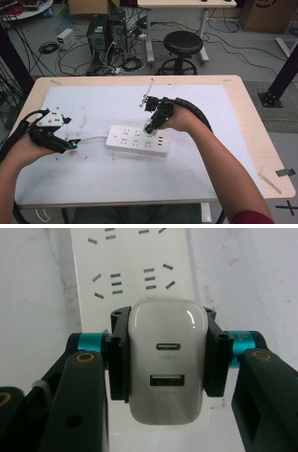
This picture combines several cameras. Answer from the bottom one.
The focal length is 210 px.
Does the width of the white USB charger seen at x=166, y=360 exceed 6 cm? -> Nope.
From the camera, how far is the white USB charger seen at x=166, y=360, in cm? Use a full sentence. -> The camera is separated from the white USB charger seen at x=166, y=360 by 9.4 cm.
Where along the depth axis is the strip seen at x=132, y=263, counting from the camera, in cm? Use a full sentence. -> The strip seen at x=132, y=263 is at a depth of 15.4 cm.
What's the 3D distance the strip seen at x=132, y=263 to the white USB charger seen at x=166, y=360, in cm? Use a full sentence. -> The Euclidean distance from the strip seen at x=132, y=263 to the white USB charger seen at x=166, y=360 measures 9.0 cm.
